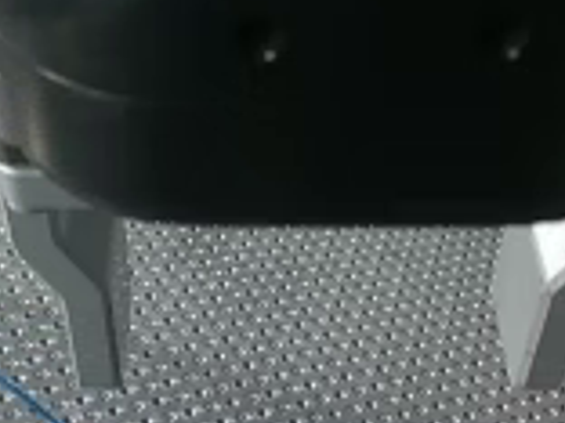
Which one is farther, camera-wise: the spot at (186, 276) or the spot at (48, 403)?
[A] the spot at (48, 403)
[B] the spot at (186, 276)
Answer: B
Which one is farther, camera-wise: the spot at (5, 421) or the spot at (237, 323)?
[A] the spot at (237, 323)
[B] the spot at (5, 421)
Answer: A
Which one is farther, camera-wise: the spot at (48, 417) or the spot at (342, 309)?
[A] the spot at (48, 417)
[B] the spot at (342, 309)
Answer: B
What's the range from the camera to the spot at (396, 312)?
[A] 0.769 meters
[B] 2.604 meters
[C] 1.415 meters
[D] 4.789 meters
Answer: A
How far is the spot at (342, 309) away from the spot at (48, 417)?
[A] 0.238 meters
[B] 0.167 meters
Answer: A
